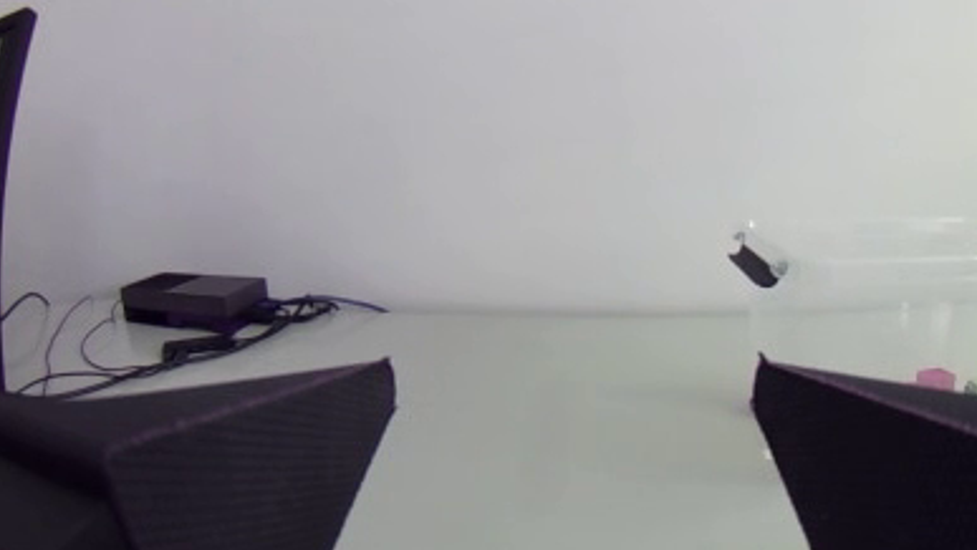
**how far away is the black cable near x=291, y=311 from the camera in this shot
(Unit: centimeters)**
about 78.7 cm

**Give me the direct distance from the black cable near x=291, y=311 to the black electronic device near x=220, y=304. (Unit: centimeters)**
about 11.9 cm

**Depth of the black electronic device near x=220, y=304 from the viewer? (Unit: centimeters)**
about 69.2 cm

